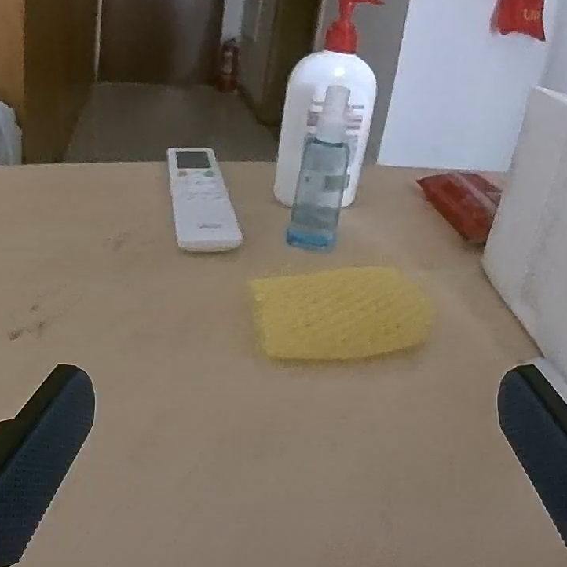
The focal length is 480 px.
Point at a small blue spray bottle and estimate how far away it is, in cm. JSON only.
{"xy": [322, 184], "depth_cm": 36.4}
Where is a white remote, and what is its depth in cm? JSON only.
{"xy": [201, 198], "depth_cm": 39.9}
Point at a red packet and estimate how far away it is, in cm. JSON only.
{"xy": [459, 196], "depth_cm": 46.0}
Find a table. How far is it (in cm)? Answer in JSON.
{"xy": [56, 309], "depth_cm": 27.7}
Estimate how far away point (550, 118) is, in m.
0.300
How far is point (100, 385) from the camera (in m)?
0.231
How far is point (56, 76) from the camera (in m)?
1.940
